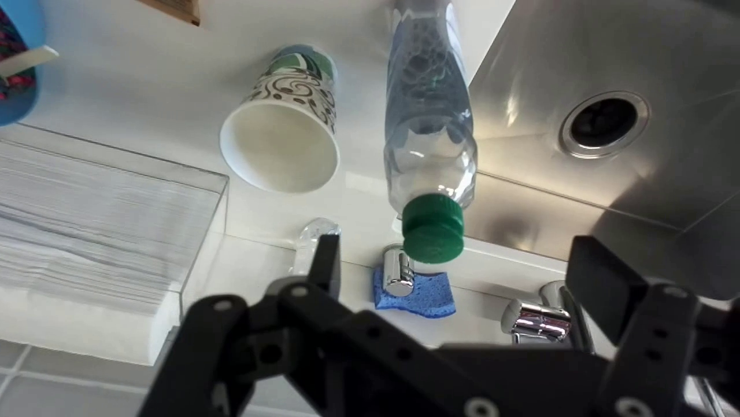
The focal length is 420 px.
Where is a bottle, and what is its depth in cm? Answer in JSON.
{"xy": [430, 152], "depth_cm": 21.6}
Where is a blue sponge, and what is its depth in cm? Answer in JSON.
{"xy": [430, 303], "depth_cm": 57.7}
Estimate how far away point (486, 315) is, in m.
0.640
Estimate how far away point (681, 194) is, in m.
0.713
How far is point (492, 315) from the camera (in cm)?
64.3
